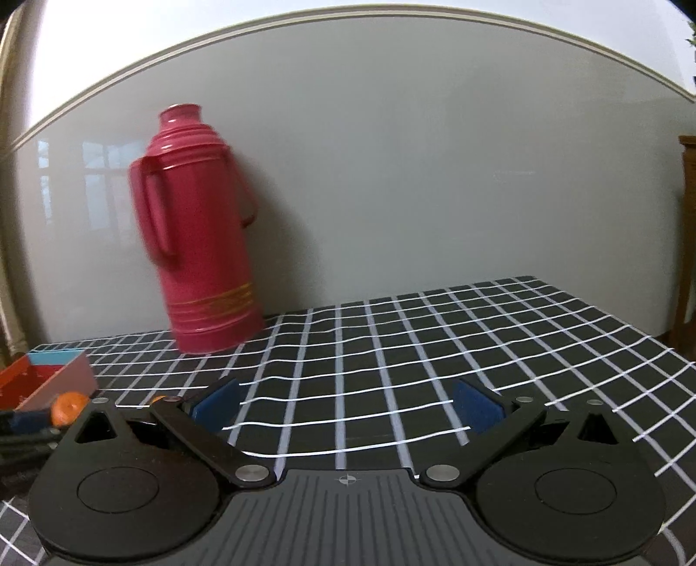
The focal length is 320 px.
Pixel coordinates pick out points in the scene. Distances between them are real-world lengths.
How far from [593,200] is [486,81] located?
1.129 feet

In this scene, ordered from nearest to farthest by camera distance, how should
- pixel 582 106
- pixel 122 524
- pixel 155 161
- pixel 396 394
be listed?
pixel 122 524
pixel 396 394
pixel 155 161
pixel 582 106

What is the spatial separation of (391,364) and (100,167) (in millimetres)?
667

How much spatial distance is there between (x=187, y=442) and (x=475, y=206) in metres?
0.578

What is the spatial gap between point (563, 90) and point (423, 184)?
416mm

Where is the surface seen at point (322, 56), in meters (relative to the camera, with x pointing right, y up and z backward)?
(-0.043, 0.430, -0.450)

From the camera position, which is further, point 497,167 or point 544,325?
point 497,167

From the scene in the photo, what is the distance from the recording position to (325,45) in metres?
0.444

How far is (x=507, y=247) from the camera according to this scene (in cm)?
55.5

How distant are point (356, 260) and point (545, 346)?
0.339 metres

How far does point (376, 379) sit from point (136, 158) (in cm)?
58.4

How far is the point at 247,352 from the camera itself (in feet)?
1.379

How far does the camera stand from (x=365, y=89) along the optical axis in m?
0.472

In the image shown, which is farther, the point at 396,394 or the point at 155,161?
the point at 155,161

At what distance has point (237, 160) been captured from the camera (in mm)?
500

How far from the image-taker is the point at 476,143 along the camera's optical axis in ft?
1.644

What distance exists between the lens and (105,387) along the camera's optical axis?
0.351m

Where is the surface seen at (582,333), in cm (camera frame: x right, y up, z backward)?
(29.2, -4.0, -32.2)

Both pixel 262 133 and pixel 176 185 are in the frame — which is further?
pixel 262 133

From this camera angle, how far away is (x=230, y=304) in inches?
17.19

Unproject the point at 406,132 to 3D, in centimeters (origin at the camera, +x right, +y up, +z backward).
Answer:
(10.2, 28.9, -49.6)

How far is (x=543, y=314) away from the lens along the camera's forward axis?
393mm

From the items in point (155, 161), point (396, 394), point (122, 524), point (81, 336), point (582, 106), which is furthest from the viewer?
point (81, 336)
